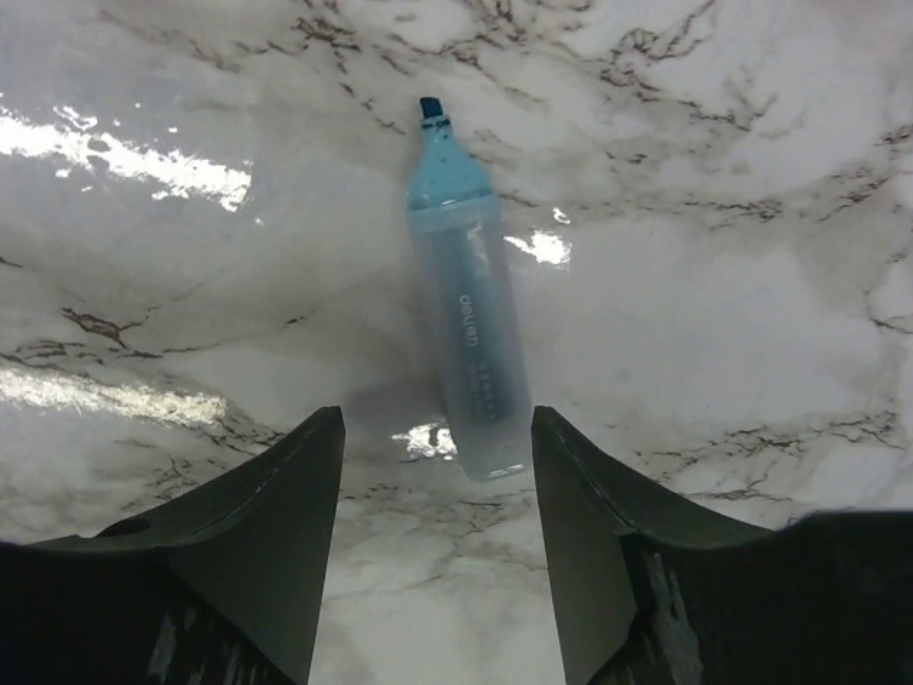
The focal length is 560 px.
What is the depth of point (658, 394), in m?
0.176
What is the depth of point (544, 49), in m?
0.141
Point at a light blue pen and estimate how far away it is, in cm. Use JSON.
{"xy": [454, 207], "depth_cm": 14.2}
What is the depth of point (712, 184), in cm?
15.9
